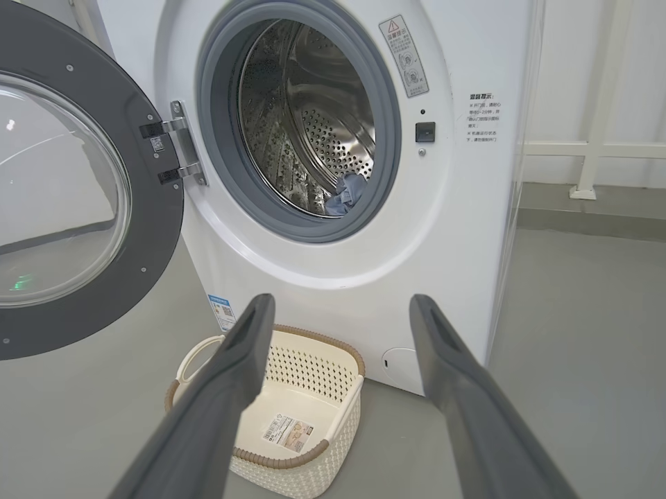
> How far are the spot at <182, 153> and the spot at <85, 62> from each other in m?
0.161 metres
> How far are the spot at <15, 198> and the white rail at pixel <588, 149> from each other in m?
1.224 metres
> How far are the spot at <198, 247> and the spot at <585, 46> from each other in m?
1.039 metres
> How far are the spot at <496, 145> and the spot at <574, 360> from each other in m?
0.498 metres
> How far is the white rail at pixel <588, 149> from where the picture was taken in m?
0.929 metres
> Quick one: depth of the spot at <198, 247> in m?
0.653 metres
> which of the spot at <496, 145> and the spot at <15, 198> does the camera see from farther away
The spot at <15, 198>
